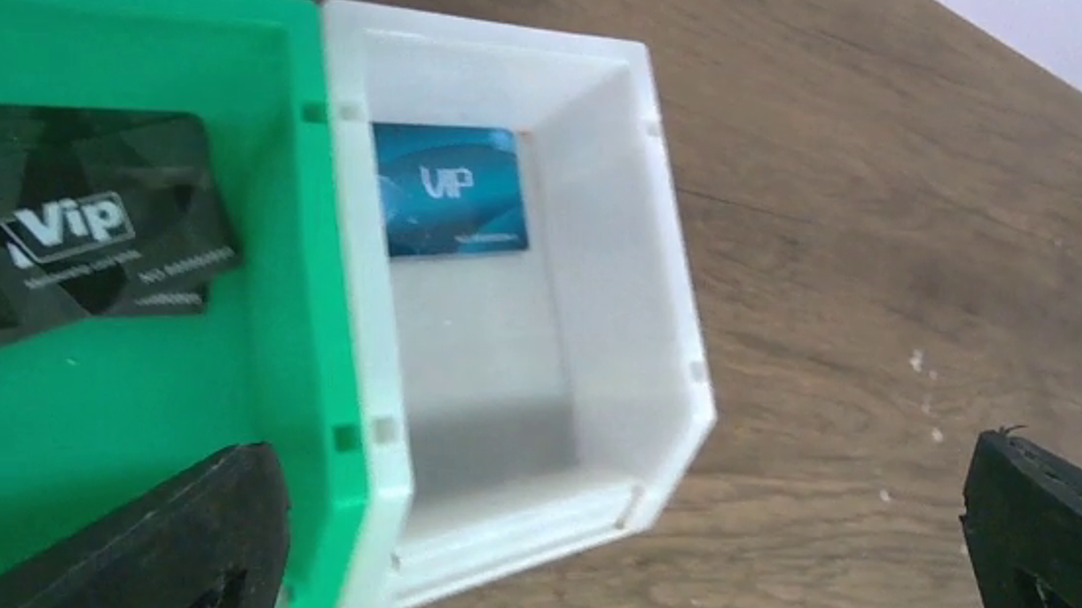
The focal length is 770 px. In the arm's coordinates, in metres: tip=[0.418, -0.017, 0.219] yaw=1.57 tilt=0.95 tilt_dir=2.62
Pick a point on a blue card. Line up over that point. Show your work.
Blue card: pixel (449, 181)
Going straight down, the gripper lands at: (342, 487)
Offset right in the picture ≈ 0.048 m
Offset up in the picture ≈ 0.117 m
Picture right, in the arm's axes = (cos(yaw), sin(yaw)) = (cos(1.57), sin(1.57)) = (0.001, 1.000)
Picture up, in the arm's axes = (-sin(yaw), cos(yaw)) = (-1.000, 0.001)
Move = offset right × picture right + offset up × picture up = 0.048 × (0.001, 1.000) + 0.117 × (-1.000, 0.001) = (-0.117, 0.048) m
Goal = tip + move = (0.418, -0.017) + (-0.117, 0.048) = (0.301, 0.031) m
Distance to move = √((-0.117)² + 0.048²) = 0.126 m
Lined up to begin with (within 0.02 m)? 0.126 ≥ 0.02, so no
